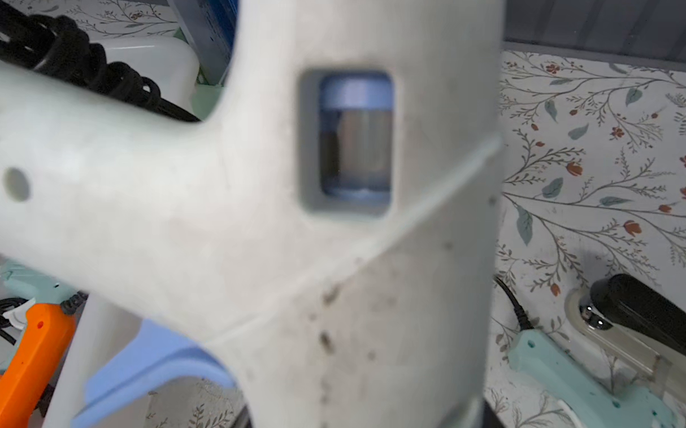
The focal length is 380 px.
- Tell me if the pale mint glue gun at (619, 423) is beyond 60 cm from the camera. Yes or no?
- No.
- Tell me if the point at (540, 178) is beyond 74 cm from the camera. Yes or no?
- No.
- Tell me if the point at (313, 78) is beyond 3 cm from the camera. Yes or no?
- Yes.
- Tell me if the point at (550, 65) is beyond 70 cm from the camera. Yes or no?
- No.
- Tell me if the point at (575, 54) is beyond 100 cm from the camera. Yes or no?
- No.
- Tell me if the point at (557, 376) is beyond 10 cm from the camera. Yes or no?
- Yes.
